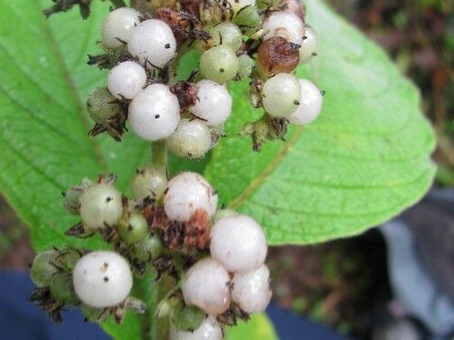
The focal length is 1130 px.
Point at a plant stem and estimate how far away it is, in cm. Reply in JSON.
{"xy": [159, 321], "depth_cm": 11.8}
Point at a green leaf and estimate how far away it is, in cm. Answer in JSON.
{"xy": [346, 131], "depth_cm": 14.0}
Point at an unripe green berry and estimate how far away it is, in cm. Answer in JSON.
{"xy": [100, 206], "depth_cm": 10.5}
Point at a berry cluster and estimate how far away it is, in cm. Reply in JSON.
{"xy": [182, 129], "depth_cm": 10.7}
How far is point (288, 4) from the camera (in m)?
0.116
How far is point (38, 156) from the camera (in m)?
0.134
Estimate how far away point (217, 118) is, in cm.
10.8
